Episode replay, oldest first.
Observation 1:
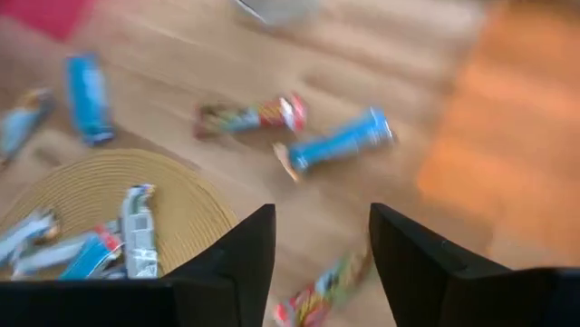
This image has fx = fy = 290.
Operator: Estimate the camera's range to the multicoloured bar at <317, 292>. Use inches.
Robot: 11.5
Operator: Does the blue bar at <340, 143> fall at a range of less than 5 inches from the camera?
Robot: nope
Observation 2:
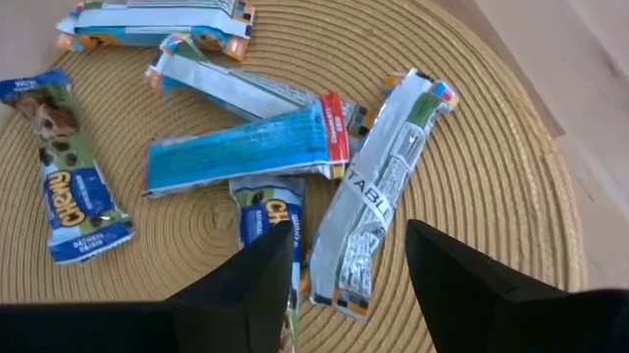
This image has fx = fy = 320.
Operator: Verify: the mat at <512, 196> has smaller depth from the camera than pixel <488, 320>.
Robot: nope
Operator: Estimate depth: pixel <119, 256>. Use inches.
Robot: 7.6
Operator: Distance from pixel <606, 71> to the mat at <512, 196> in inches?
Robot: 3.5
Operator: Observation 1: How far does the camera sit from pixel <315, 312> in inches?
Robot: 11.3
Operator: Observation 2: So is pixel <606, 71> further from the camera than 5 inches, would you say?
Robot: yep
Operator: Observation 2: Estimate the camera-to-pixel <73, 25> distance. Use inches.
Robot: 8.4
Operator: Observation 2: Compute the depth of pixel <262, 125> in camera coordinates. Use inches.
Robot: 6.5
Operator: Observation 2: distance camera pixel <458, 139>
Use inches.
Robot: 6.9
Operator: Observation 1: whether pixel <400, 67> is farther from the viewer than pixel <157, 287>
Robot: yep
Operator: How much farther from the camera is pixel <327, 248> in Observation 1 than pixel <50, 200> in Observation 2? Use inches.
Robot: 4.6
